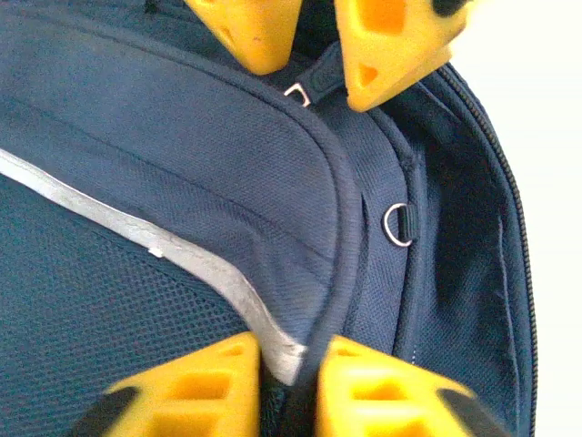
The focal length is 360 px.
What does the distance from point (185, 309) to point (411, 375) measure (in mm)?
62

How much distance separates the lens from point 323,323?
0.079 meters

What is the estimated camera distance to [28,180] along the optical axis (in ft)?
0.398

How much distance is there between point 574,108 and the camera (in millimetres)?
160

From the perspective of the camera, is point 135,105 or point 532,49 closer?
point 135,105

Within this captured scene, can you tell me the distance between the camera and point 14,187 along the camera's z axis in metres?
0.126

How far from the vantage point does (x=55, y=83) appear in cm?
12.7

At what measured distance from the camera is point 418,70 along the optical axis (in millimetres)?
73

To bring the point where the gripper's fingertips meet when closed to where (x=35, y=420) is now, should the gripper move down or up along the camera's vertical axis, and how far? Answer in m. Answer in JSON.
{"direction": "down", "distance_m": 0.024}

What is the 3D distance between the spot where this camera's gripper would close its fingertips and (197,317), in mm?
27

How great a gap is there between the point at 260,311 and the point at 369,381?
0.028m

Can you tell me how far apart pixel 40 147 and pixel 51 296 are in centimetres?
5.1

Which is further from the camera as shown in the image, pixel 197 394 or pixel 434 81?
pixel 434 81

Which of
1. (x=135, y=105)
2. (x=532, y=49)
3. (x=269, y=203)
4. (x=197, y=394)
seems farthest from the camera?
(x=532, y=49)

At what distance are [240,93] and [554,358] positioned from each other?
0.155 meters

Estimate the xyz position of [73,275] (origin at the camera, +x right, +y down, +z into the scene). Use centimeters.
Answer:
(-6.8, 1.7, 11.3)

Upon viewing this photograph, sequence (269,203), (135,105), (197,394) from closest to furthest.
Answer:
(197,394), (269,203), (135,105)

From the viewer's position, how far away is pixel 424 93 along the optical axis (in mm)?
101

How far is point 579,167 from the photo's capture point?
15.4 centimetres

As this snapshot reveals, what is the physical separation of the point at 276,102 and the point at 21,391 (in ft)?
0.381

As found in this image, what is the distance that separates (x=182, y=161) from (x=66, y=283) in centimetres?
5.4

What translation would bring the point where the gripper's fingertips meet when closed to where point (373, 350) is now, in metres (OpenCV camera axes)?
(0.019, -0.005, -0.014)

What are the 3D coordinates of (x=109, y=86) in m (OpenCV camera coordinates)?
(-0.060, -0.046, 0.122)

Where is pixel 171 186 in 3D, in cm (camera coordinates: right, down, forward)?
(-3.4, -1.0, 10.6)

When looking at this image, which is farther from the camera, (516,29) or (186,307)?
(516,29)

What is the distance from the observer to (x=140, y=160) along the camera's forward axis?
11.1 cm

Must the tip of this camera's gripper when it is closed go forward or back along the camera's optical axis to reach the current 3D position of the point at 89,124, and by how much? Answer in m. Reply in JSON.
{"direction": "forward", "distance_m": 0.026}
